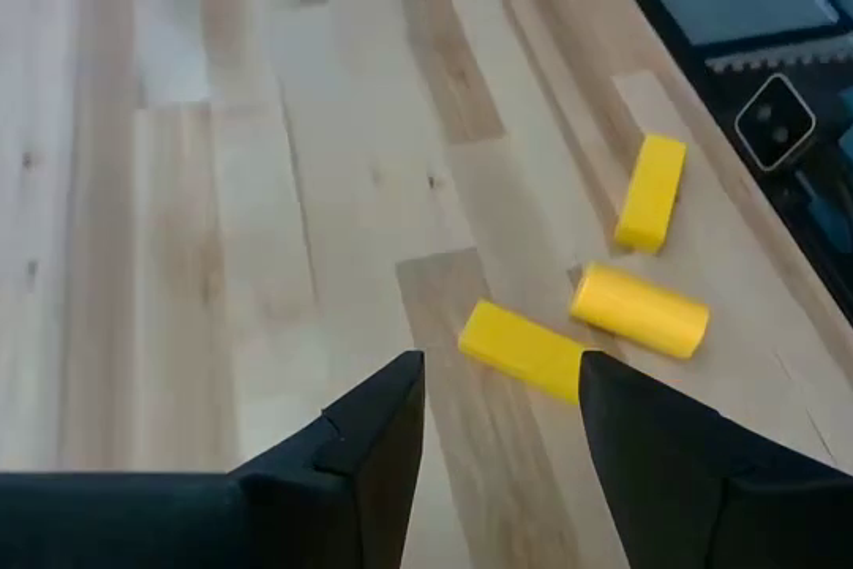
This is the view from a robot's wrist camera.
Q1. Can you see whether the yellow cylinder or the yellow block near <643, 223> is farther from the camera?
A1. yellow block

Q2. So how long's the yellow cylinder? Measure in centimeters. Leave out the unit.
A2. 6.1

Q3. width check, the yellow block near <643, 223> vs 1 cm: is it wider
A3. Yes.

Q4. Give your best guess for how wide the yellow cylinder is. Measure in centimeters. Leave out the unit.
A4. 2.7

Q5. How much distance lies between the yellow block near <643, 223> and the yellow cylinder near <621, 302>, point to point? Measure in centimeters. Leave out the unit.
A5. 6.1

